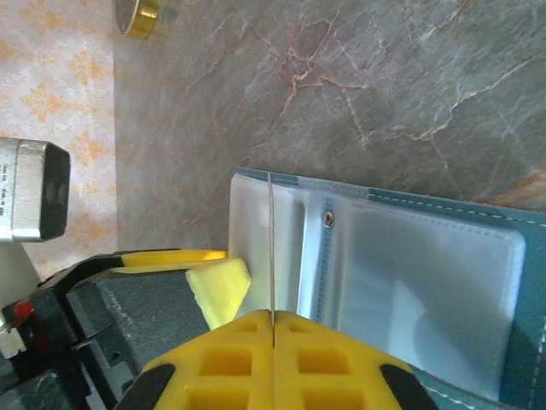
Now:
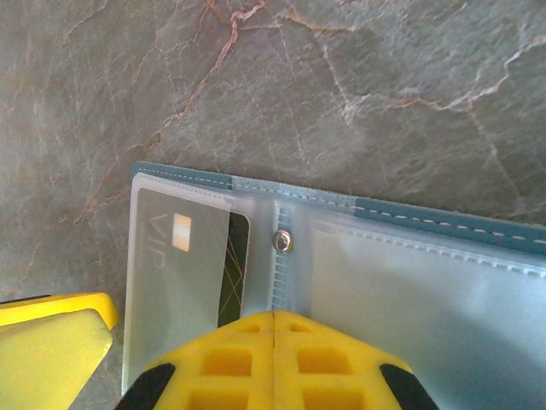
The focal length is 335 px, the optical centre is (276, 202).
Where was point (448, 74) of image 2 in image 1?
[419, 116]
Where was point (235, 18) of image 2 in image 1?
[295, 79]
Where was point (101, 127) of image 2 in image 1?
[210, 154]
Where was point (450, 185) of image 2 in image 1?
[422, 189]
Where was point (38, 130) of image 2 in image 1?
[168, 157]
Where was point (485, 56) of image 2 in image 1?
[439, 105]
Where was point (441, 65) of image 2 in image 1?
[415, 110]
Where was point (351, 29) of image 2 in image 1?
[363, 87]
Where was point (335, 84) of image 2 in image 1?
[355, 123]
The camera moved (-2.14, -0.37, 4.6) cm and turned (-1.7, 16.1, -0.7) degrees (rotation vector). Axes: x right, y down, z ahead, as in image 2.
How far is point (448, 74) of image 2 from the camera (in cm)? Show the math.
Match in image 1: (419, 116)
Lens distortion: small
Without the rotation = (419, 116) rotated by (1.7, -16.1, 0.7) degrees = (319, 113)
Parallax in x = 319 − 448 = -129 px
Pixels from centre = 319 − 276 = 43 px
Depth = (focal length × move right − pixels from centre × move ahead) ÷ parallax = (335 × (-2.14) − 43 × 4.6) ÷ (-129) = (-716.9 − 197.8) ÷ (-129) = -914.7 ÷ (-129) = 7.1 cm
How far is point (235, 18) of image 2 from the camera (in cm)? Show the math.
Match in image 1: (295, 79)
Lens distortion: small
Without the rotation = (295, 79) rotated by (1.7, -16.1, 0.7) degrees = (201, 64)
Parallax in y = 64 − 18 = 46 px
Pixels from centre = 64 − 202 = -138 px
Depth = (focal length × move down − pixels from centre × move ahead) ÷ parallax = (335 × (-0.37) − (-138) × 4.6) ÷ 46 = (-123.95 − (-634.8)) ÷ 46 = 510.85 ÷ 46 = 11.1 cm
